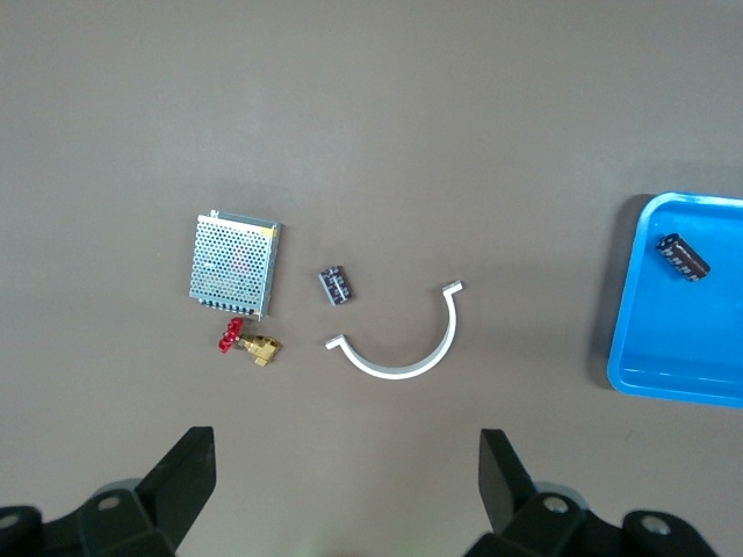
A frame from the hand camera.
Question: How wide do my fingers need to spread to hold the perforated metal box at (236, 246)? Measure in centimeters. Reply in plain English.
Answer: The real-world width of the perforated metal box at (236, 246) is close to 10.4 cm.

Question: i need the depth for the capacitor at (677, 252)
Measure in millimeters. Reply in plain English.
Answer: Measured from the camera, the capacitor at (677, 252) is 553 mm away.

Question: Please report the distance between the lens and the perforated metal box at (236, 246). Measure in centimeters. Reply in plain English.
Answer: From the viewpoint of this photo, the perforated metal box at (236, 246) is 57.9 cm away.

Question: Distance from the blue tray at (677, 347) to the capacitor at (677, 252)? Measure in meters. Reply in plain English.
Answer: The distance from the capacitor at (677, 252) to the blue tray at (677, 347) is 0.138 m.

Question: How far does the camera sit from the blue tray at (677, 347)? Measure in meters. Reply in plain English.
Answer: Relative to the camera, the blue tray at (677, 347) sits at a depth of 0.602 m.

